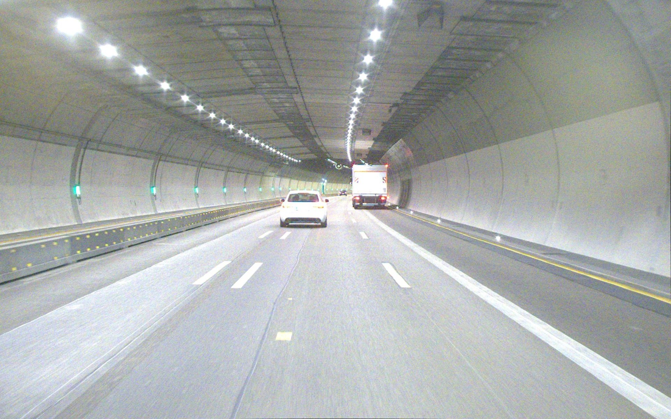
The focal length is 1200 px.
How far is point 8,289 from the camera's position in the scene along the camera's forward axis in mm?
17412

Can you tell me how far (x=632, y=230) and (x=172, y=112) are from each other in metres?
34.6

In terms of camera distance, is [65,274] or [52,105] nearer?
[65,274]

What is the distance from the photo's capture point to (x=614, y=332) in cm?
1288

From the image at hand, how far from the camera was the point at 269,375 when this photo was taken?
972 cm

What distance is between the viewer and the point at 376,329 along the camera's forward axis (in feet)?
42.2

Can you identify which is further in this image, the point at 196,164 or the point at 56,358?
the point at 196,164

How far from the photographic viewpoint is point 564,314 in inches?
581

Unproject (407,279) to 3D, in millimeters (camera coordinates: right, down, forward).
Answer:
(1225, 1225, 19773)

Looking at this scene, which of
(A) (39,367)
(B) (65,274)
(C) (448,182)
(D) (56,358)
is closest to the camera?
(A) (39,367)

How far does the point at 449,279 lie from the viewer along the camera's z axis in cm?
2000

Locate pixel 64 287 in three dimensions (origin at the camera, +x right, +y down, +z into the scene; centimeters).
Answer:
(-405, 122, 1799)

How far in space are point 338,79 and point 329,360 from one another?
3128cm

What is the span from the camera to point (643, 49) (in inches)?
815

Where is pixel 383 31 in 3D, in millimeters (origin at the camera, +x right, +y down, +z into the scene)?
(1127, -3854, 26739)

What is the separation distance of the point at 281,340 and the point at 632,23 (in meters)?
11.1

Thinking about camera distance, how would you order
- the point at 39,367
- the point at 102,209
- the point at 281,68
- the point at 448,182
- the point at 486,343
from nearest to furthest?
the point at 39,367 → the point at 486,343 → the point at 281,68 → the point at 102,209 → the point at 448,182

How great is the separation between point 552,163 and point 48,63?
13888 millimetres

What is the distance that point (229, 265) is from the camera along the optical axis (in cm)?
2308

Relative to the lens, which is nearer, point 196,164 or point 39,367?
point 39,367

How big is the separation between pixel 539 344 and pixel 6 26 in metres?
17.0

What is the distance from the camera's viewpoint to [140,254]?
26.4 metres

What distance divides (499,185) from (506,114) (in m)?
5.90
